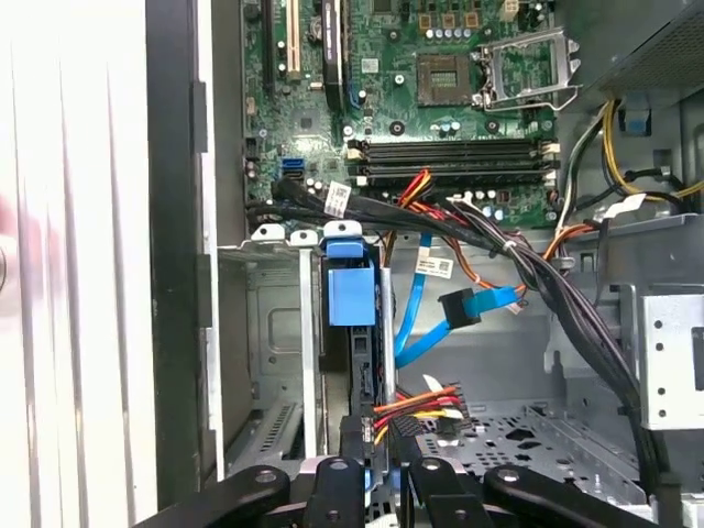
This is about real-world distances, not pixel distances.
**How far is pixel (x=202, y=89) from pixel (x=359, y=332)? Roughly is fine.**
around 5 inches

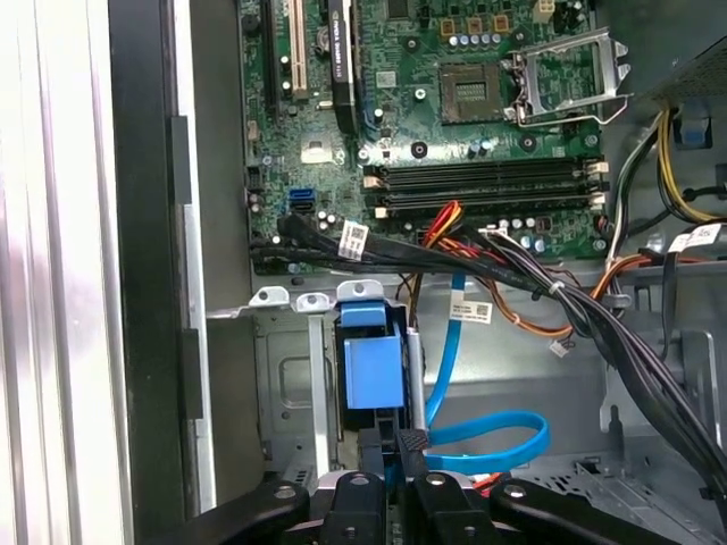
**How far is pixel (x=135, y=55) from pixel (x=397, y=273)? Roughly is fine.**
around 6 inches

